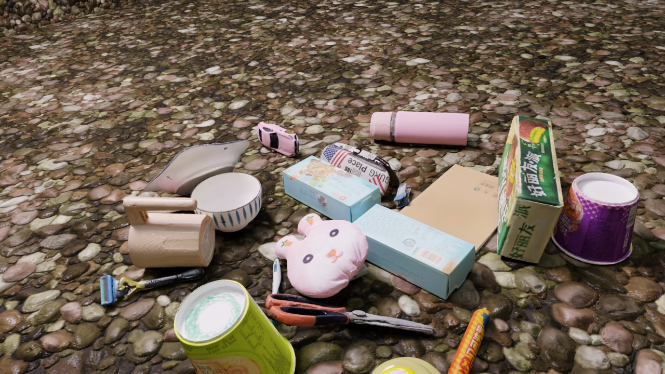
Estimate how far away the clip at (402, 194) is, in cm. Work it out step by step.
Edges: (406, 184), (396, 208)
Physical span: about 4.5 cm
Span in pixels = sqrt((406 - 396)^2 + (208 - 184)^2) = 26 px
Focal length: about 480 px
Depth = focal length * physical span / span in pixels = 480 * 4.5 / 26 = 83.1 cm
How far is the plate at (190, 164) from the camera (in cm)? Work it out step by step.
Edges: (147, 191), (244, 139)
Physical span: about 19.2 cm
Span in pixels = sqrt((244 - 147)^2 + (191 - 139)^2) = 110 px
Depth = focal length * physical span / span in pixels = 480 * 19.2 / 110 = 83.8 cm
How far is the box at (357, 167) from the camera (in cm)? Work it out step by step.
Edges: (328, 145), (397, 186)
Physical span: about 14.8 cm
Span in pixels = sqrt((397 - 328)^2 + (186 - 145)^2) = 80 px
Depth = focal length * physical span / span in pixels = 480 * 14.8 / 80 = 88.8 cm
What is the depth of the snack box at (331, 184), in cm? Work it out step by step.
Edges: (284, 170), (369, 209)
Physical span: about 16.3 cm
Span in pixels = sqrt((369 - 284)^2 + (209 - 170)^2) = 94 px
Depth = focal length * physical span / span in pixels = 480 * 16.3 / 94 = 83.2 cm
